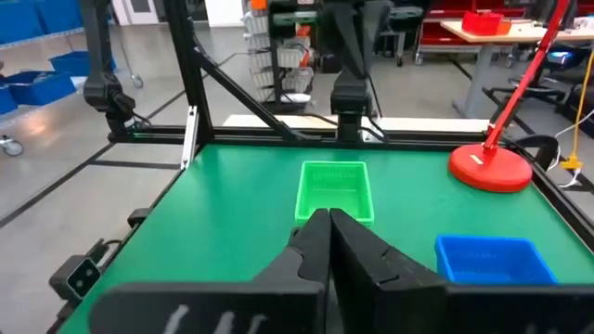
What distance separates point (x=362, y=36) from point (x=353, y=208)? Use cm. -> approx 29.8 cm
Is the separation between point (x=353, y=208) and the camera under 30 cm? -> no
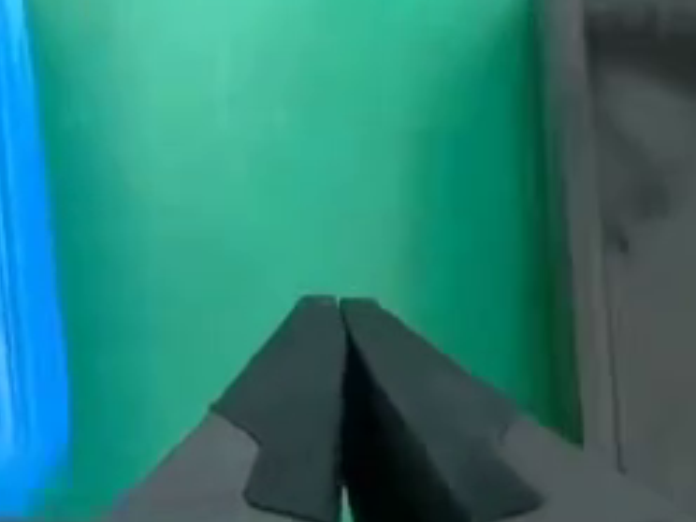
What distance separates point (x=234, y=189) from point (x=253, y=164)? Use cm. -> approx 0.7 cm
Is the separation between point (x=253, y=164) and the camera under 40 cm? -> yes
